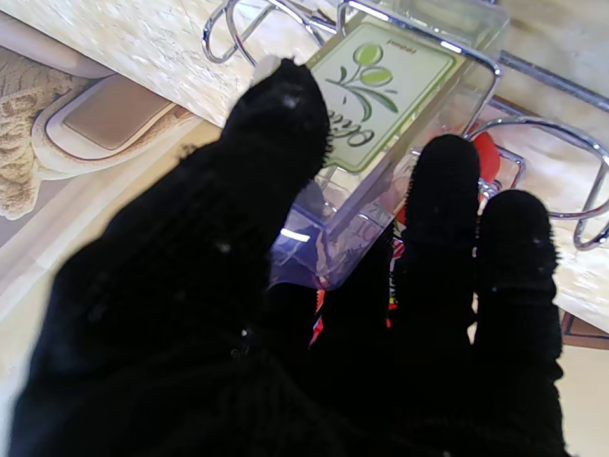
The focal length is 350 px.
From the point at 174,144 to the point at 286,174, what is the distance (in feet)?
1.11

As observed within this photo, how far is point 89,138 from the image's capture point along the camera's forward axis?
378 mm

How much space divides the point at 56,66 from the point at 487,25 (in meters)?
0.49

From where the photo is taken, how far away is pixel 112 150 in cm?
37.1

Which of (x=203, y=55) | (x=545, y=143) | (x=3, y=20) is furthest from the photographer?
(x=3, y=20)

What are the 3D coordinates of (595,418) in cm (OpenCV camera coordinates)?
(23.0, 15.0, 25.2)

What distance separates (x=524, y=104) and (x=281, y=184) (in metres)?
0.12

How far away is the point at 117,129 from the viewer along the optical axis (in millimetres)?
384

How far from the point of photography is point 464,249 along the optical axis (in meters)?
0.11

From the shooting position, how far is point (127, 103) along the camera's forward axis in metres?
0.40

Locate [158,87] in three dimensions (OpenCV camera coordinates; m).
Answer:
(-0.155, -0.151, 0.383)

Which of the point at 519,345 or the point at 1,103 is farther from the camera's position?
the point at 1,103

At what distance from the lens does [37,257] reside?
32.8 centimetres

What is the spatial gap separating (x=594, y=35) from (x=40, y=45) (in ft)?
1.84

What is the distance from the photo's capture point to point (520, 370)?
0.09 metres

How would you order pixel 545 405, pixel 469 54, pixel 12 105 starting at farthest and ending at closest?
pixel 12 105
pixel 469 54
pixel 545 405

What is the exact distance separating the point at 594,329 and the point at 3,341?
496mm

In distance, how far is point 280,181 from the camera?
75mm

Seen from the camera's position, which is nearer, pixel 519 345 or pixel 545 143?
pixel 519 345

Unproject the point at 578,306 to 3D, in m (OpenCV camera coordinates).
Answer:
(0.214, 0.061, 0.253)

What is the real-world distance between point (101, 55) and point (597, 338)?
56.6cm

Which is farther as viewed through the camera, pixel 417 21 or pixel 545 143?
pixel 545 143

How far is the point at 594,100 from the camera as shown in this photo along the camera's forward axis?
11.6cm
